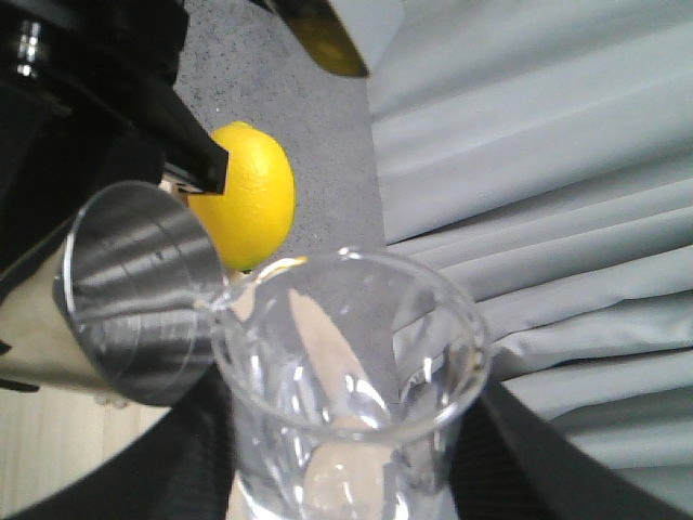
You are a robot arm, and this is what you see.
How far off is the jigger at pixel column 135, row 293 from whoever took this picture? Close to 0.126 m.
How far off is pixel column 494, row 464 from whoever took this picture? Close to 0.084 m.
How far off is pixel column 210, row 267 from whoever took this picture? Close to 0.134 m.
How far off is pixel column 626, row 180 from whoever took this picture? Close to 0.623 m.
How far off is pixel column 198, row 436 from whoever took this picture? Close to 0.081 m.
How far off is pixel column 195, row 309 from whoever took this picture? Close to 0.130 m.
